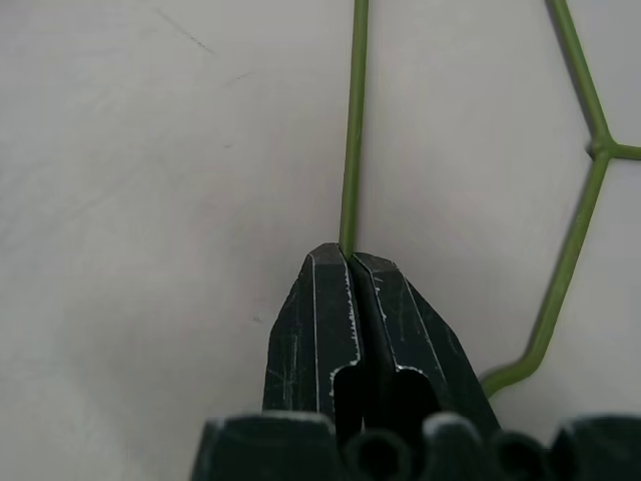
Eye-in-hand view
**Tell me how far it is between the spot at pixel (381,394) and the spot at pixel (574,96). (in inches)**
Approximately 4.8 in.

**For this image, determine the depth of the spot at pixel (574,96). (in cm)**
Approximately 12.8 cm.

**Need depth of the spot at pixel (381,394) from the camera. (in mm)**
Approximately 61 mm.

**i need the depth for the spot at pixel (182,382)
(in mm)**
Approximately 96 mm.

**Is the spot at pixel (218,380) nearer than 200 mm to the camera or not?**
Yep.

